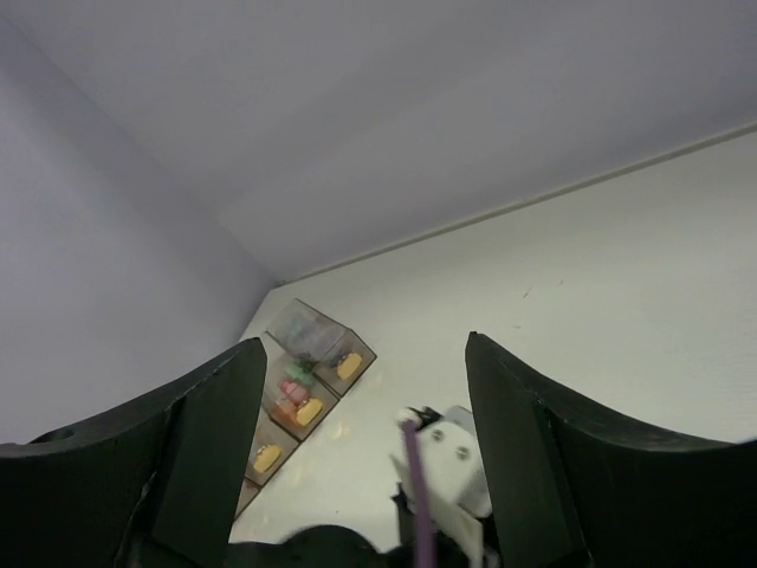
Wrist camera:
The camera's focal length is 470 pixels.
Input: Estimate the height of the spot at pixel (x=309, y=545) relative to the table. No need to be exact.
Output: 25 cm
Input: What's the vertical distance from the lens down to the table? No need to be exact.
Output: 39 cm
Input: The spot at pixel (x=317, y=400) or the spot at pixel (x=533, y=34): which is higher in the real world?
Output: The spot at pixel (x=533, y=34)
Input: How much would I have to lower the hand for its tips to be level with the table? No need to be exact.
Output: 31 cm
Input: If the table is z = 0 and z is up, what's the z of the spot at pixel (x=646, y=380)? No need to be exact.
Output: 0 cm
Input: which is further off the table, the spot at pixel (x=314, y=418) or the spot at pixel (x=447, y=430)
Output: The spot at pixel (x=447, y=430)
